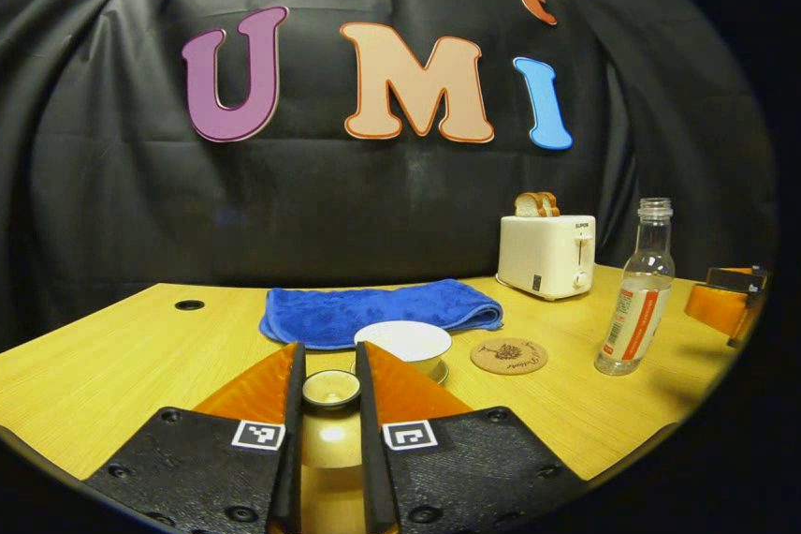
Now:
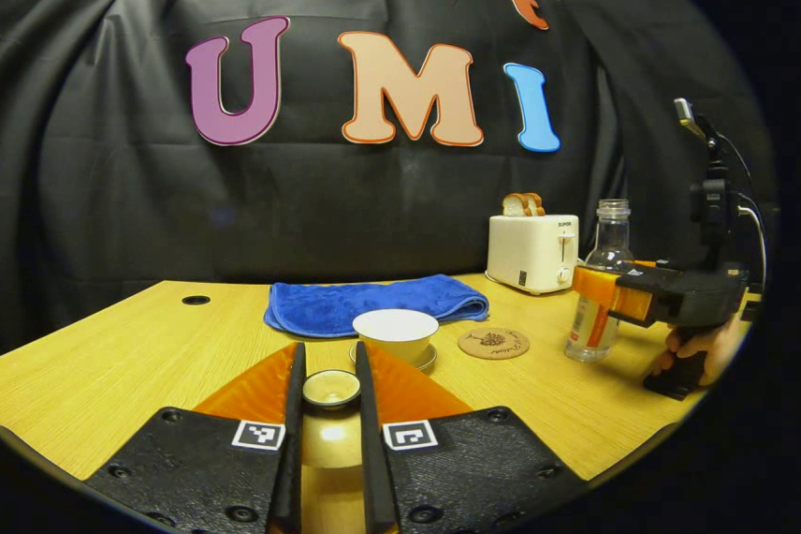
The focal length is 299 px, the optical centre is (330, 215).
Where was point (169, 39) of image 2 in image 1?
[166, 34]
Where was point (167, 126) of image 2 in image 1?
[163, 122]
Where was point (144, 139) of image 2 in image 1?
[138, 135]
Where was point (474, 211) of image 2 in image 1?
[484, 211]
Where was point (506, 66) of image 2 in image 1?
[516, 61]
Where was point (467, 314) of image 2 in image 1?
[479, 323]
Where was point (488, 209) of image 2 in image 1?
[499, 209]
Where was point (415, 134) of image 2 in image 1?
[422, 129]
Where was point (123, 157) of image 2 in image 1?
[117, 155]
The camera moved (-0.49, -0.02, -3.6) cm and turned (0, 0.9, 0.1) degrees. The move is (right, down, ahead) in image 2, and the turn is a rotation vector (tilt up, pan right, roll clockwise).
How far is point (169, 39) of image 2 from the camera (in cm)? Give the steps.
Same point in image 1: (166, 34)
Lens distortion: too large to triangulate
Depth by eye ≈ 55.8 cm
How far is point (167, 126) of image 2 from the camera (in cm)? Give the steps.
Same point in image 1: (163, 122)
Lens distortion: too large to triangulate
Depth by eye ≈ 57.7 cm
